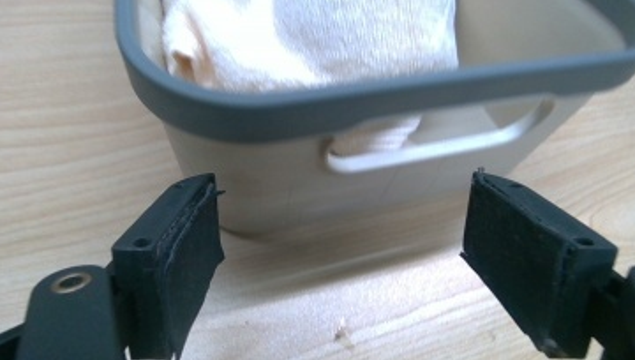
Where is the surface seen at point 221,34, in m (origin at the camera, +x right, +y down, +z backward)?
(-0.040, -0.061, -0.158)

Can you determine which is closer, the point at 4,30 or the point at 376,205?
the point at 376,205

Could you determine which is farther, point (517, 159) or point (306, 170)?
point (517, 159)

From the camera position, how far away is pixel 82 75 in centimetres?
21.5

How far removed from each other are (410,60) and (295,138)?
0.199ft

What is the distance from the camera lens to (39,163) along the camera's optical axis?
180 mm

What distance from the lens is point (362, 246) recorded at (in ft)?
0.585

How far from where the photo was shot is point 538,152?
227mm

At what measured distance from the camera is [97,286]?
6.1 cm

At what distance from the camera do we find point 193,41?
16.3 centimetres

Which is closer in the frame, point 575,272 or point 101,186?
point 575,272

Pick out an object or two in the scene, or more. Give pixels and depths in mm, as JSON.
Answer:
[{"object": "cloth", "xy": [318, 18], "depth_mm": 141}]

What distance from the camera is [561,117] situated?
6.38 inches

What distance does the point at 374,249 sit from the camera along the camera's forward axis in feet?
0.584

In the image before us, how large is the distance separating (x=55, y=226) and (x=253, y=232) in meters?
0.087

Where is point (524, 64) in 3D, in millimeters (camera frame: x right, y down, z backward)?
(62, -35, -116)

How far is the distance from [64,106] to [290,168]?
0.494ft

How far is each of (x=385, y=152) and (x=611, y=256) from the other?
0.089 metres
